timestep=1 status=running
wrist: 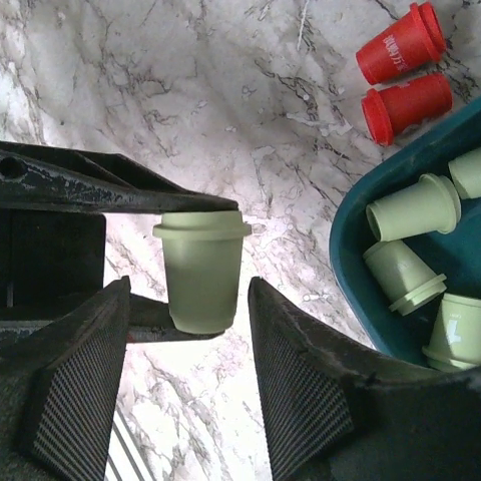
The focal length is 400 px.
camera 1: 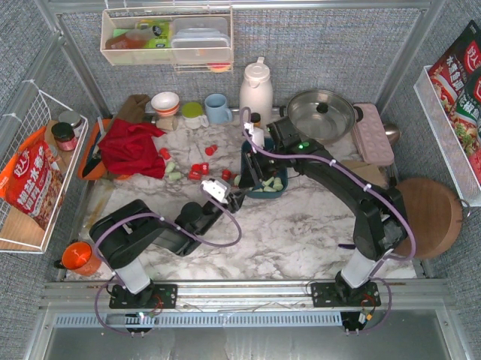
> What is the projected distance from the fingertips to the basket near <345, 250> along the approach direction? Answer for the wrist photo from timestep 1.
6.0cm forward.
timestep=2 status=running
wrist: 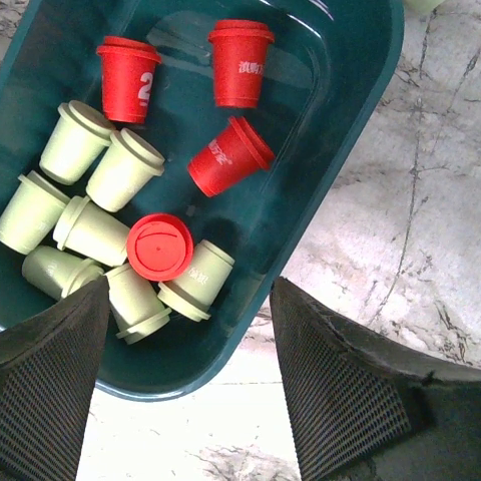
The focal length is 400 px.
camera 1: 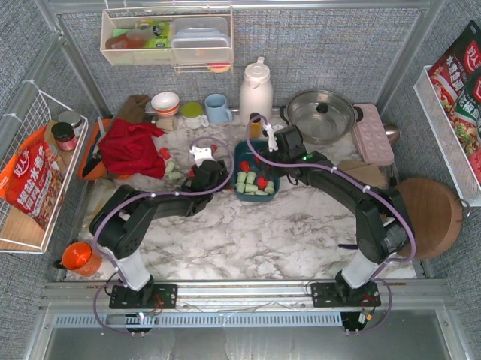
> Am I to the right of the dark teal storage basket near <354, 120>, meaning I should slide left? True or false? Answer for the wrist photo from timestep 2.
False
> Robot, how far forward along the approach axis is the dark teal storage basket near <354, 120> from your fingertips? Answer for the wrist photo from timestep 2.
7.6cm in the pointing direction.
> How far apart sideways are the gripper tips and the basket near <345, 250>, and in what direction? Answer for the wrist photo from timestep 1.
Probably 9.3cm to the right.
